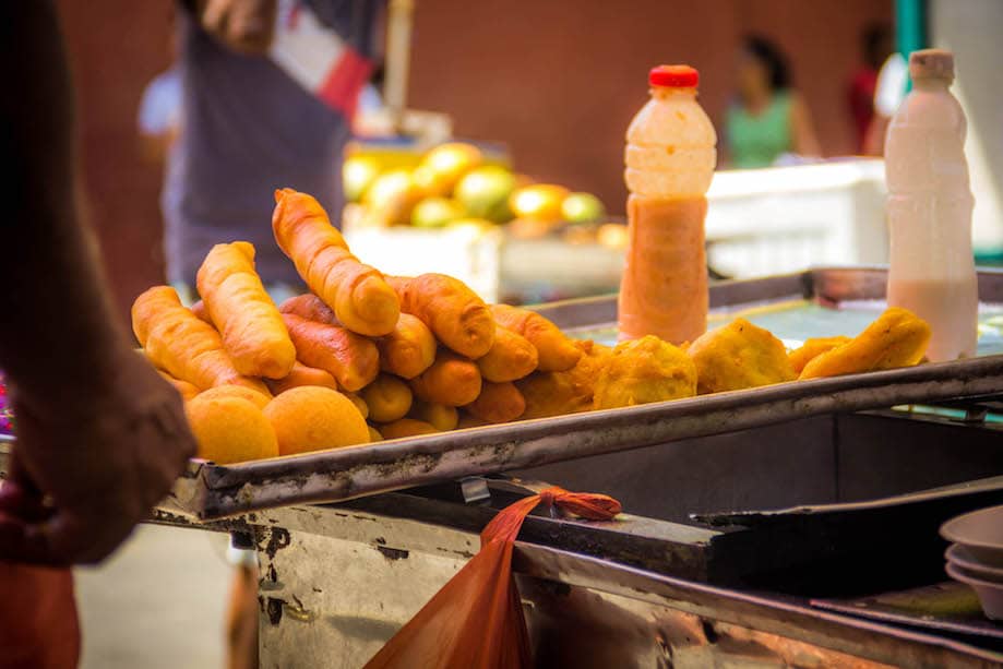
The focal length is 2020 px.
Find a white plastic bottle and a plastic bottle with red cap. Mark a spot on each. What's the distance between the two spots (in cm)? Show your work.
White plastic bottle: at (933, 208), depth ~ 158.3 cm
Plastic bottle with red cap: at (667, 212), depth ~ 158.6 cm
Gap in the image plane ~ 20.8 cm
Depth gap = 158.6 - 158.3 = 0.3 cm
Distance = sqrt(gap in the image plane**2 + depth gap**2) = sqrt(20.8**2 + 0.3**2) = 20.8 cm
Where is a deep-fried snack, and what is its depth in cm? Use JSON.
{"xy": [333, 265], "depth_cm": 134.4}
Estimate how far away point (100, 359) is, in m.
1.030
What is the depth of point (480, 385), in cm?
133.0
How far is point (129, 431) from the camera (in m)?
1.039
